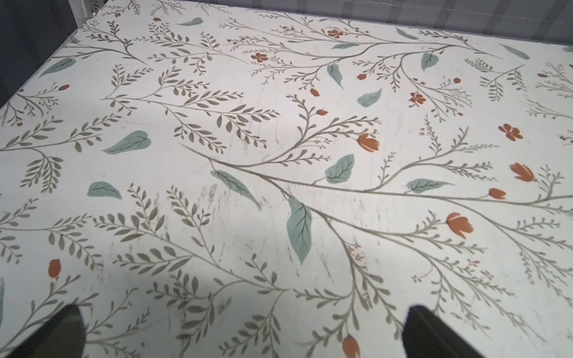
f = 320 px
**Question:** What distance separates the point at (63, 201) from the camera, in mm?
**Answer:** 186 mm, roughly.

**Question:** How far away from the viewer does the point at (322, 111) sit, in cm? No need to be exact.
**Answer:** 26 cm from the camera.

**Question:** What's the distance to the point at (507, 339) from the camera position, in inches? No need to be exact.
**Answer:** The point at (507, 339) sits about 7 in away.

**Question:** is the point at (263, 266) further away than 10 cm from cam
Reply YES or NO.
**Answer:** YES

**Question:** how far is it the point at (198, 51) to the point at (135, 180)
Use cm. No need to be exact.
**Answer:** Somewhere around 15 cm.

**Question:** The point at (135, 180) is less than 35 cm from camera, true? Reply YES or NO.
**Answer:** YES

